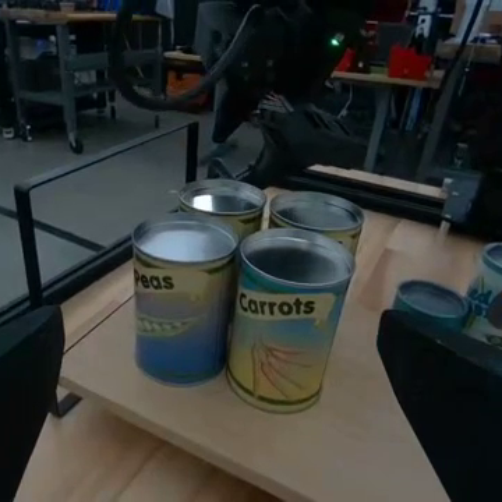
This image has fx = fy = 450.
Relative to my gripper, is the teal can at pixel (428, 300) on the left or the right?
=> right
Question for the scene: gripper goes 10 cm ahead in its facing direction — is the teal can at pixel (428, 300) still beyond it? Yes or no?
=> Yes.
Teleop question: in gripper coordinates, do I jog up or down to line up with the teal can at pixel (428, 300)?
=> Down.
